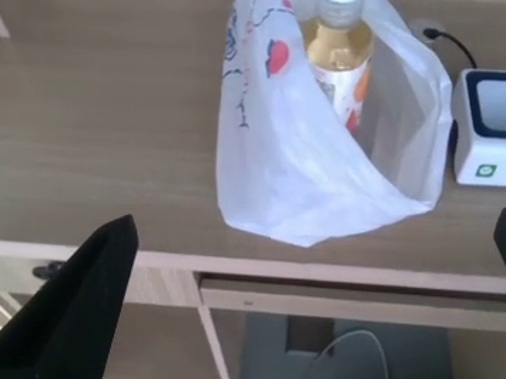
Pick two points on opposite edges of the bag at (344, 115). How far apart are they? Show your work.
Real size ~ 21.3 cm
Edge pixels: (219, 112), (450, 118)
Size in the image = sqrt((450 - 219)**2 + (118 - 112)**2) = 231 px
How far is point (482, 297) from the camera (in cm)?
53.0
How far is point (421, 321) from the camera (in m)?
0.573
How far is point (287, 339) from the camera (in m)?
1.140
